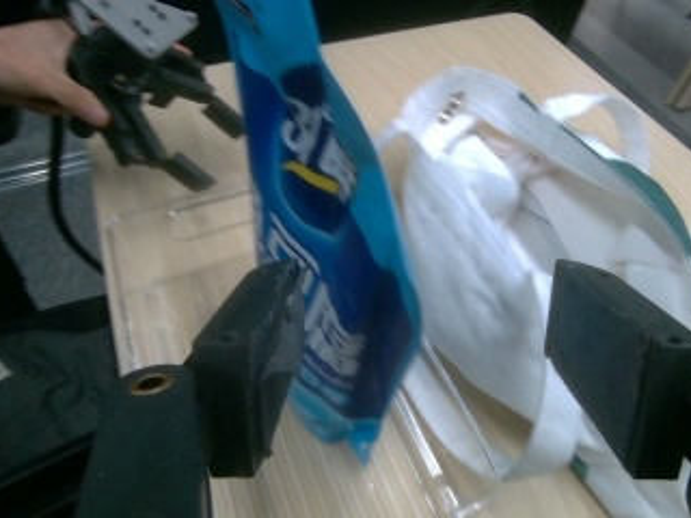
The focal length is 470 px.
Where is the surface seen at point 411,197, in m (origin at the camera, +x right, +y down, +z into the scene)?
(0.051, -0.047, 0.353)

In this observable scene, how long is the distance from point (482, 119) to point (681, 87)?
1379mm

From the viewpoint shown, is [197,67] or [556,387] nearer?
[556,387]

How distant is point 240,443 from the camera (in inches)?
2.84

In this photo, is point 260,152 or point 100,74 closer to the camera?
point 260,152

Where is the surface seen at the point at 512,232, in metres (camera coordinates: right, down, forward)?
(0.151, -0.024, 0.413)

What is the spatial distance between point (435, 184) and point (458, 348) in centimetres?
11.7

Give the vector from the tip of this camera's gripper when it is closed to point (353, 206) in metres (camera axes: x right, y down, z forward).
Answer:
(-0.015, -0.024, 0.045)

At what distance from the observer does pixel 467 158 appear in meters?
0.431

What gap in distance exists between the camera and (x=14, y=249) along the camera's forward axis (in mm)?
1197

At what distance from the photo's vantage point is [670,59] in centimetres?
158.3

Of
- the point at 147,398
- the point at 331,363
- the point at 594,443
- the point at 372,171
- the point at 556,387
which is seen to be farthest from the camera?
the point at 594,443

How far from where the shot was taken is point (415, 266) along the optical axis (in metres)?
0.338

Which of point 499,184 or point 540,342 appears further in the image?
point 499,184

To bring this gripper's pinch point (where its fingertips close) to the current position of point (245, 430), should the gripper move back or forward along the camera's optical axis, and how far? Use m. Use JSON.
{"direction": "back", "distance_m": 0.040}

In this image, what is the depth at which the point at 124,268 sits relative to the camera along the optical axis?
397 mm

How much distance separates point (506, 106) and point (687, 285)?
0.211m

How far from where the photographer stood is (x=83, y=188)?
1320 mm

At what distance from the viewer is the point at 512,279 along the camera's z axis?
29.3 centimetres

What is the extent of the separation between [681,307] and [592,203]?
129 millimetres

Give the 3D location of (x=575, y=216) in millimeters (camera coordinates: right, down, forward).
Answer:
(203, -37, 398)

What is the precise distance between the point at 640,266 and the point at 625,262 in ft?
0.042

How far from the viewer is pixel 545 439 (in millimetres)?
228

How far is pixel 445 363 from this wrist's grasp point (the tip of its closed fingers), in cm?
24.8

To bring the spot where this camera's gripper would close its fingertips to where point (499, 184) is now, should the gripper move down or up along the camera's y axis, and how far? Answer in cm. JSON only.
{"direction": "up", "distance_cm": 7.0}

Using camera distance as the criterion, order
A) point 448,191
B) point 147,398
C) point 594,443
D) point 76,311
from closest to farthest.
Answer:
point 147,398 < point 594,443 < point 448,191 < point 76,311

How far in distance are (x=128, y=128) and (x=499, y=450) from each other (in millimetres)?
359
